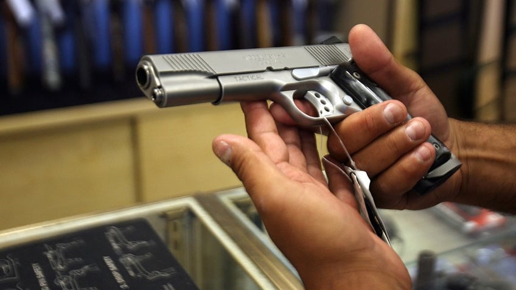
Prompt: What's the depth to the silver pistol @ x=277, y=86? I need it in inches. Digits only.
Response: 20.5

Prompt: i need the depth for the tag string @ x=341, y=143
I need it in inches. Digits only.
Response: 21.4

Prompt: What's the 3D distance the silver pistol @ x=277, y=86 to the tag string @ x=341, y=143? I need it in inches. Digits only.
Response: 2.5

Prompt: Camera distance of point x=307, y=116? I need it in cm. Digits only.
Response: 52.5

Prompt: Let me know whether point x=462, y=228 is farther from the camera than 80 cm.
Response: nope

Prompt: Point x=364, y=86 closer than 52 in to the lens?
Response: yep

